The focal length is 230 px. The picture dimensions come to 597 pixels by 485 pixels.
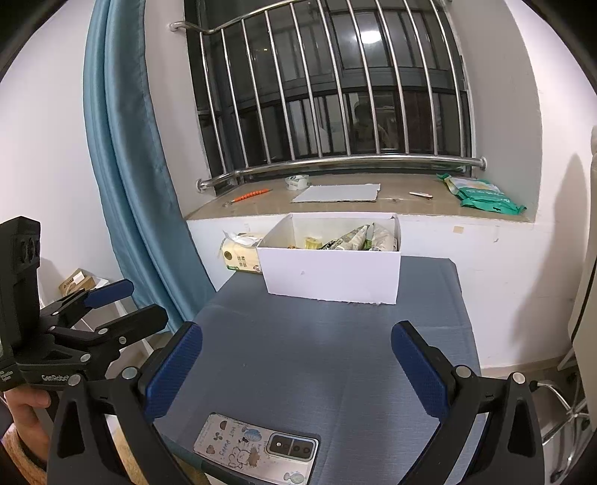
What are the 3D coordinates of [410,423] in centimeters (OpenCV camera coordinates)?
(15.4, 22.0, 21.5)

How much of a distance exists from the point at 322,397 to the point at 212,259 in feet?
2.23

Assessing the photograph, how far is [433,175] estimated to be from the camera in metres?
0.85

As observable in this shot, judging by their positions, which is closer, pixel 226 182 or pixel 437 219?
pixel 437 219

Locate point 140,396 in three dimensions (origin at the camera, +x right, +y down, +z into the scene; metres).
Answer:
(-0.053, 0.048, 0.055)

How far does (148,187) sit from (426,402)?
80.5 centimetres

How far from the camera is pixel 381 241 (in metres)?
0.45

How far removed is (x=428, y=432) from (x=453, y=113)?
1.13 m

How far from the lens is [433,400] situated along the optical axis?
0.06 meters

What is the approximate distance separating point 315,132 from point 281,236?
1.890 feet

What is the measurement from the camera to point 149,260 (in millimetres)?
714

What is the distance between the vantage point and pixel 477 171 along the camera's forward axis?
735mm

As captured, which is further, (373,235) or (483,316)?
(483,316)

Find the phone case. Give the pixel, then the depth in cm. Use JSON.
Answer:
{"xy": [256, 450], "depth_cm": 21.2}

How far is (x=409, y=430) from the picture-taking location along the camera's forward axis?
20.7 centimetres

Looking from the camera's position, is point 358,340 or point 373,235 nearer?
point 358,340

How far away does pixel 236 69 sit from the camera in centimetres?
82.3

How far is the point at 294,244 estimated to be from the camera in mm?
659
